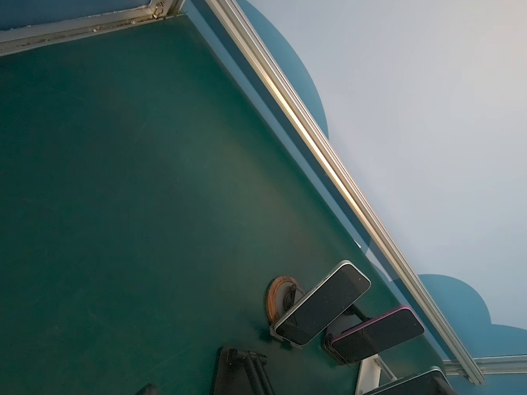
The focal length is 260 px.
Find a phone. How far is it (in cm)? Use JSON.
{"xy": [343, 286], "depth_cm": 35.9}
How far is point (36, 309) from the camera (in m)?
0.217
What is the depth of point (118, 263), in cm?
26.9
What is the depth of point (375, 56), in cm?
42.1
